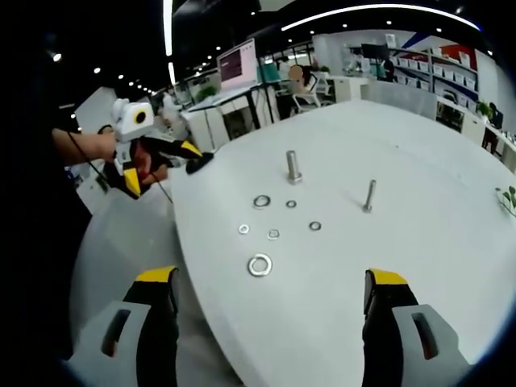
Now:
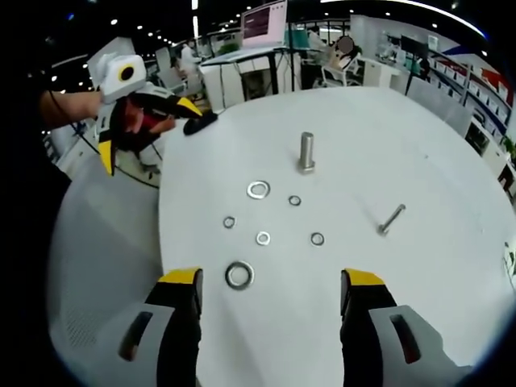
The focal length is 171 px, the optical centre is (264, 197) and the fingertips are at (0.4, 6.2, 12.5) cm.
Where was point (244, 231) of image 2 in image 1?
[257, 233]
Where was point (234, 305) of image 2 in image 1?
[259, 289]
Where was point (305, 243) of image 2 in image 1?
[306, 230]
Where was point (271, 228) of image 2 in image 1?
[278, 226]
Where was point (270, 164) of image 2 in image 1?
[265, 181]
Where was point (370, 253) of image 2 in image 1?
[360, 227]
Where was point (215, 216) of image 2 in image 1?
[230, 228]
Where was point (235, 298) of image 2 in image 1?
[259, 284]
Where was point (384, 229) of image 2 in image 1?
[368, 206]
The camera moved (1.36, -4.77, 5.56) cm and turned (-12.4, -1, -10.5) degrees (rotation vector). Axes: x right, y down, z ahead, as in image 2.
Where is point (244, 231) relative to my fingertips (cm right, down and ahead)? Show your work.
Match in image 1: (257, 233)
Lens distortion: small
Corrected for the turn = (257, 233) rotated by (12.4, 1, 10.5) degrees = (257, 194)
Disparity in y = 194 - 231 = -37 px
Pixels from centre = 194 - 197 = -3 px
Depth = (focal length × move down - pixels from centre × move ahead) / disparity = (171 × (-4.77) - (-3) × 5.56) / (-37) = (-815.67 - (-16.68)) / (-37) = -798.99 / (-37) = 21.6 cm
Right of the camera = (x - centre x) × depth / focal length = (244 - 264) × 21.6 / 171 = -2.5 cm
Down from the camera = (y - centre y) × depth / focal length = (231 - 197) × 21.6 / 171 = 4.3 cm
From the fingertips = (right, down, depth) - fingertips = (-2.5, 4.3, 21.6) - (0.4, 6.2, 12.5) = (-2.9, -1.9, 9.1) cm
Would the fingertips close on that exact spot? no
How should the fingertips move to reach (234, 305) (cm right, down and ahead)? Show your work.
Match in image 1: (259, 289)
Lens distortion: too large to triangulate
Depth by eye ≈ 15.9 cm
Right of the camera ≈ -3.3 cm
Down from the camera ≈ 11.8 cm
From the fingertips = (right, down, depth) - fingertips = (-3.3, 11.8, 15.9) - (0.4, 6.2, 12.5) = (-3.7, 5.6, 3.4) cm
Would the fingertips close on that exact spot? no
